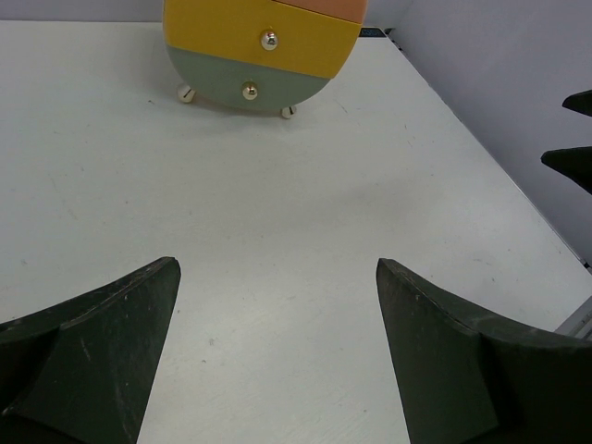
**Depth reading at the spot at (298,82), in centimeters?**
47.5 centimetres

**Is distance camera to the spot at (88,82) smaller than 61 centimetres?**
Yep

**What's the depth to the spot at (375,403), in centimeters?**
38.4 centimetres

**What's the depth of the spot at (42,80) in this frame, in centimeters?**
44.9 centimetres

**From where the camera stands, is the spot at (425,165) or the spot at (242,359) closer?**
The spot at (242,359)

**what's the real distance the spot at (425,165) to the spot at (88,82)
Report lengths in centimeters.**
53.1 centimetres

